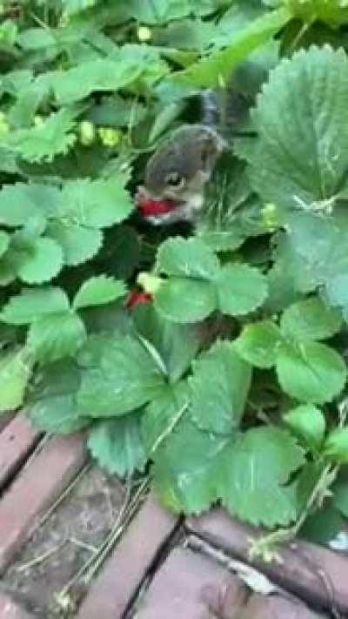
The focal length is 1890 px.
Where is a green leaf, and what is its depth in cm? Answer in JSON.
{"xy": [233, 50], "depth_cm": 106.9}
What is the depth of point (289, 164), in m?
1.04
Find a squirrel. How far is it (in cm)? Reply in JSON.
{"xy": [191, 158], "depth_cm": 108.7}
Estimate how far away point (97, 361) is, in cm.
100.6
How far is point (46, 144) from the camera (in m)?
1.12
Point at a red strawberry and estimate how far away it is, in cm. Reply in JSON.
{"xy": [154, 205], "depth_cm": 109.6}
